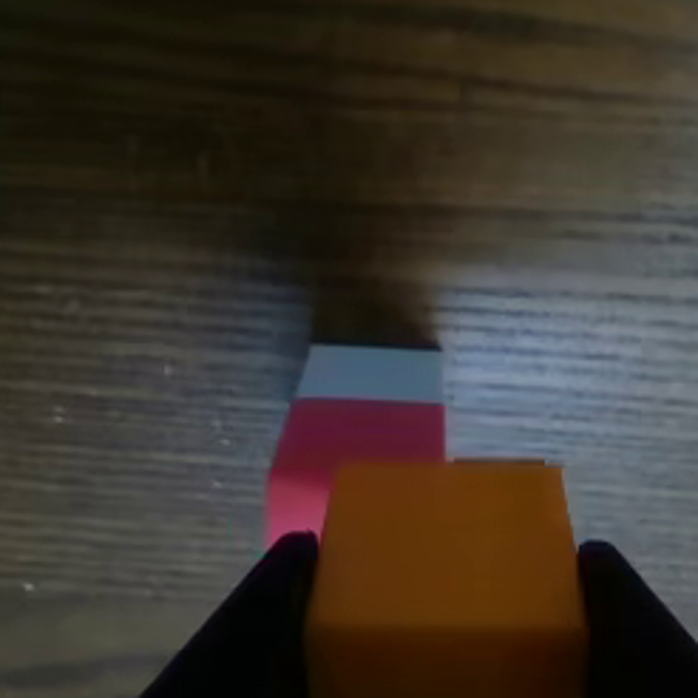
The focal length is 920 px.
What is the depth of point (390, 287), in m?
0.18
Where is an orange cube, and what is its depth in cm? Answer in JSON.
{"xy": [444, 636], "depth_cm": 8.2}
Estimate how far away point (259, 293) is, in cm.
17.6
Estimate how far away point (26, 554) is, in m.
0.19
